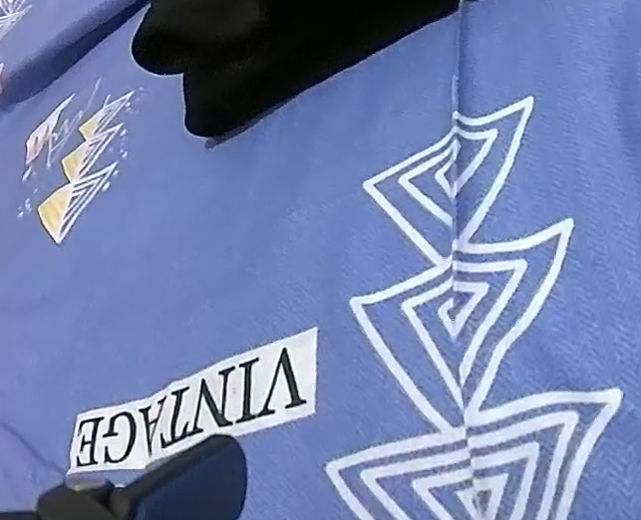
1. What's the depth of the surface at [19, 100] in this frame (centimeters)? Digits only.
80.5
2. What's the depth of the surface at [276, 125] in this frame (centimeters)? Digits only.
37.9
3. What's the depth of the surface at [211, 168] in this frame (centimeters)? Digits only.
40.2
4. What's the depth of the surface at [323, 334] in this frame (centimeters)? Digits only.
27.1
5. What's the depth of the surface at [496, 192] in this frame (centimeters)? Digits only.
24.4
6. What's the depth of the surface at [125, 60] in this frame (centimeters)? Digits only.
60.4
